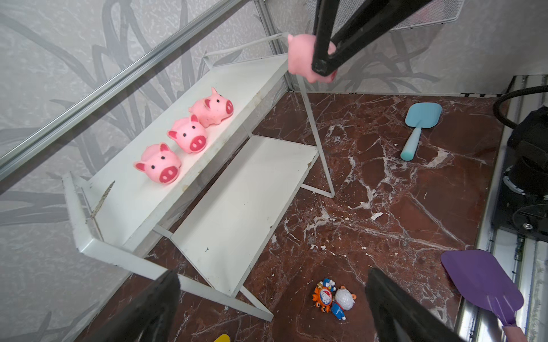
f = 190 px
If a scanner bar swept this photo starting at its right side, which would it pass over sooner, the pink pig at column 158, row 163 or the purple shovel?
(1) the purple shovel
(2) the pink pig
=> 1
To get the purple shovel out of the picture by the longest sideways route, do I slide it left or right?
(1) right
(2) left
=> 2
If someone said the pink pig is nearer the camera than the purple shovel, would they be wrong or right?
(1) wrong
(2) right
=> 2
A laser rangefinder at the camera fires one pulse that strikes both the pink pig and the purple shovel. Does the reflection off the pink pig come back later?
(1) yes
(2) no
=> 2
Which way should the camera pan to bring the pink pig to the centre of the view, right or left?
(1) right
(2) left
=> 2
